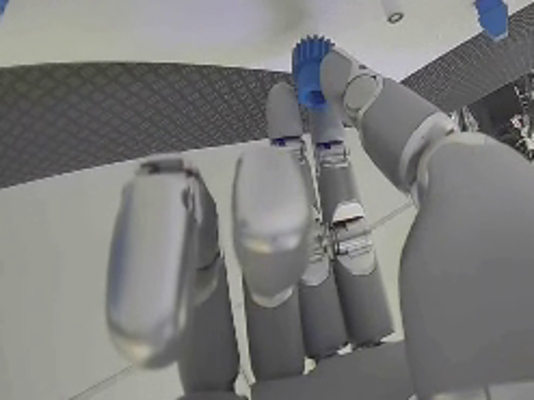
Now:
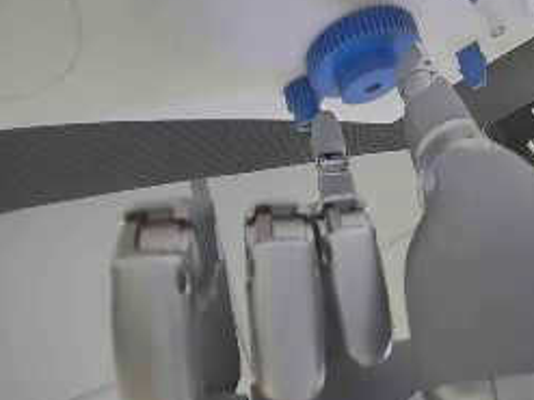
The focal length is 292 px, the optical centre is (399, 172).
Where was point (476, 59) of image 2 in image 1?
[497, 9]
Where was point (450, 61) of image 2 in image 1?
[468, 10]
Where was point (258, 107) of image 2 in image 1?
[251, 46]
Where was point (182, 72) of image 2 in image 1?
out of view
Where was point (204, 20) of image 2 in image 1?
out of view
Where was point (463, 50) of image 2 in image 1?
out of view
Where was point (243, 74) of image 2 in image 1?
out of view
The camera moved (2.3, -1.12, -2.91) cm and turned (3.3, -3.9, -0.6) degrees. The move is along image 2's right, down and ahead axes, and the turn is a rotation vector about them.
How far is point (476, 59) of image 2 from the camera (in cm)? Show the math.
Same point in image 1: (497, 9)
Lens distortion: too large to triangulate
Estimated depth ≈ 20.4 cm
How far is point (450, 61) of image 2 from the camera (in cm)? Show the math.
Same point in image 1: (468, 10)
Lens distortion: too large to triangulate
Estimated depth ≈ 22.4 cm
